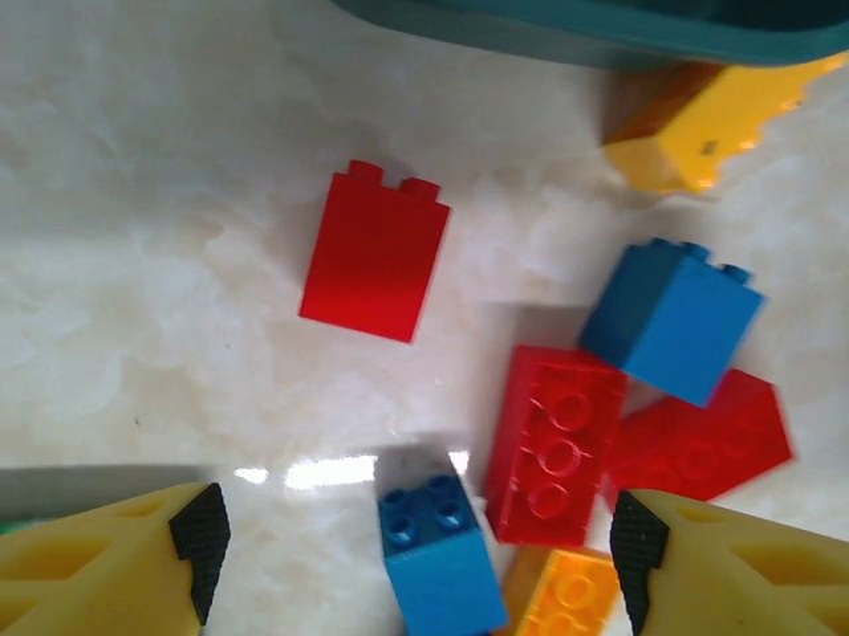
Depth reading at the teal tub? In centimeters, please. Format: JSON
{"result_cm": 9.6}
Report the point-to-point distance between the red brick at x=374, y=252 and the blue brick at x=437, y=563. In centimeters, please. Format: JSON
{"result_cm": 9.7}
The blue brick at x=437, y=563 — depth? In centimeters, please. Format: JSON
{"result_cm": 16.0}
